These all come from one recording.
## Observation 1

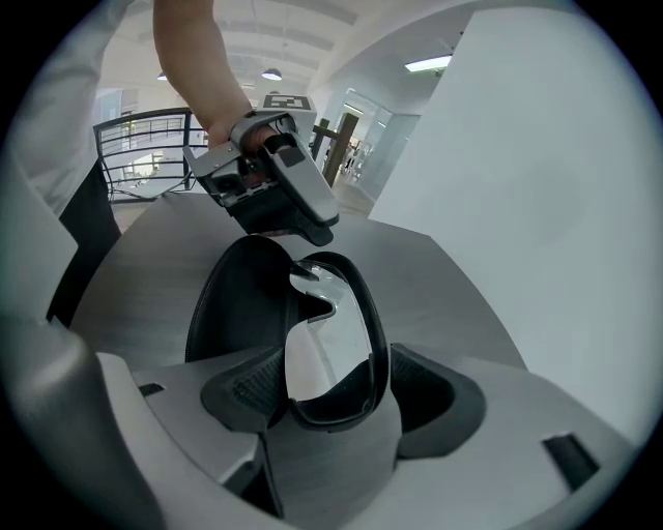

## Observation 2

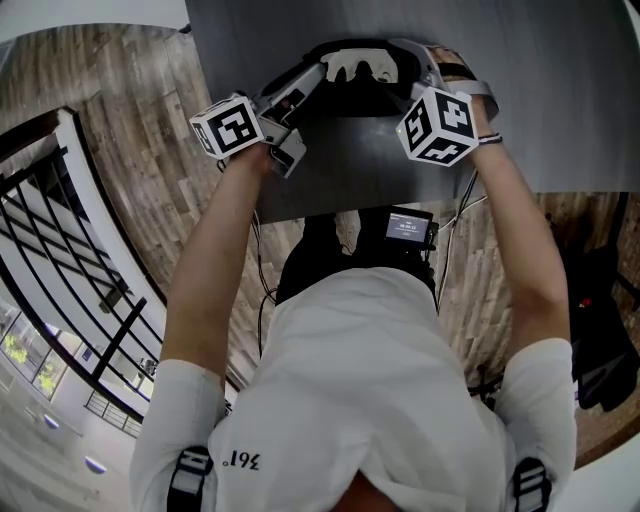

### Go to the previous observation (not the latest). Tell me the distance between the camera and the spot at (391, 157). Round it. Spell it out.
Two hundred seventy-four centimetres

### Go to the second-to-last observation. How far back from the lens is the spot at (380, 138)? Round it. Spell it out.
Two hundred ninety-two centimetres

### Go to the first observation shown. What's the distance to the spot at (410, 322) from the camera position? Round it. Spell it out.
Eighteen centimetres

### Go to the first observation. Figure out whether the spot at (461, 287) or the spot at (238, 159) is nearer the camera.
The spot at (238, 159)

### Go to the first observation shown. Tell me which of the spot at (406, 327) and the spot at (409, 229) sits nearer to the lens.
The spot at (406, 327)

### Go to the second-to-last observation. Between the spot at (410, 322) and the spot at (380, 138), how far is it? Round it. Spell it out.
Four hundred sixteen centimetres

